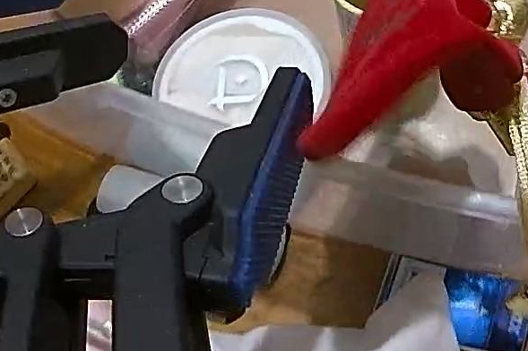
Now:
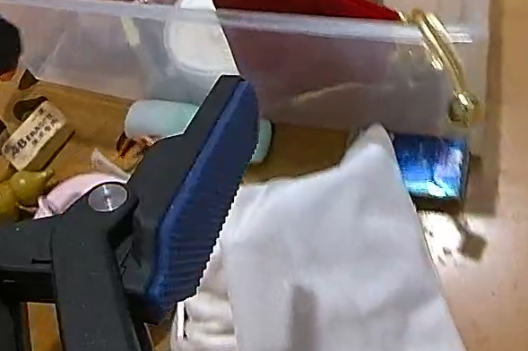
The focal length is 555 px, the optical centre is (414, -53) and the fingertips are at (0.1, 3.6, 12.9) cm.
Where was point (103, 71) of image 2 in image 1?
[81, 110]
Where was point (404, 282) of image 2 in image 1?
out of view
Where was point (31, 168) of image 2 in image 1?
out of view
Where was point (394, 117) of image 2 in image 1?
[452, 251]
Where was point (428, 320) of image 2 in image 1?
out of view
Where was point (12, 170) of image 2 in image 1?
out of view
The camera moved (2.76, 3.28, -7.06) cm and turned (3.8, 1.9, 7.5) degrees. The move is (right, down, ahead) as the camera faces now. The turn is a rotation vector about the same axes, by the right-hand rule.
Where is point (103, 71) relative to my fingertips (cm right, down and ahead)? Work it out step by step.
Same point in image 1: (81, 110)
Lens distortion: too large to triangulate
Estimated depth ≈ 23.1 cm
Right of the camera ≈ -14.9 cm
Down from the camera ≈ 5.9 cm
From the fingertips = (right, down, depth) − fingertips = (-14.9, 5.9, 23.1) − (0.1, 3.6, 12.9) = (-15.0, 2.3, 10.2) cm
Is that point where the fingertips would close? no
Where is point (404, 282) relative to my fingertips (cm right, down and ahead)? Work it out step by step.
Same point in image 1: out of view, so can't triangulate
Estimated depth ≈ 15.8 cm
Right of the camera ≈ -0.3 cm
Down from the camera ≈ 11.0 cm
From the fingertips = (right, down, depth) − fingertips = (-0.3, 11.0, 15.8) − (0.1, 3.6, 12.9) = (-0.4, 7.4, 2.9) cm
Is that point where the fingertips would close? no
